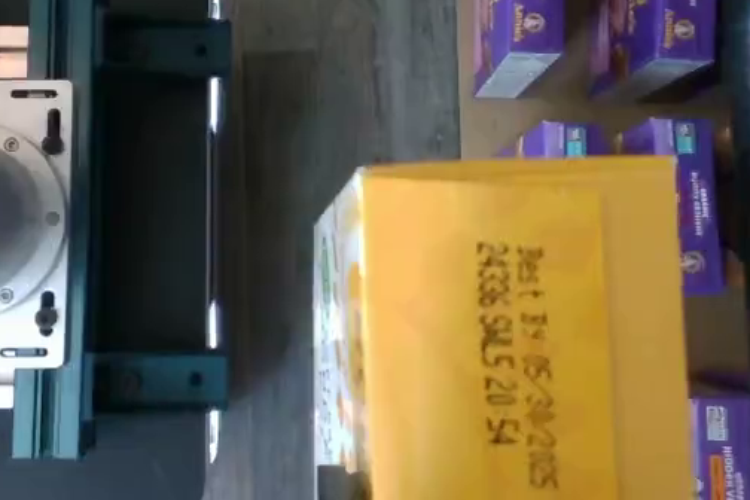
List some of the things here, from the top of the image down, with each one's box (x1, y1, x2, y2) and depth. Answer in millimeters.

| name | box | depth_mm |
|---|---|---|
| purple box | [618, 118, 725, 296] | 713 |
| purple box | [499, 121, 610, 159] | 726 |

